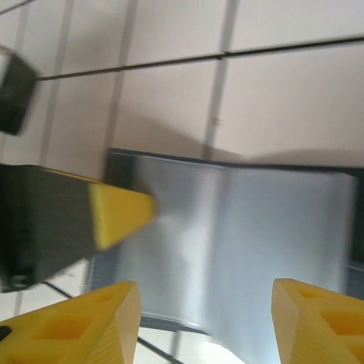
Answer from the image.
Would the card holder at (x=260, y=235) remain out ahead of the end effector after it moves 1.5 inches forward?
Yes.

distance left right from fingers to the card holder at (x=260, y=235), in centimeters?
right 2.9

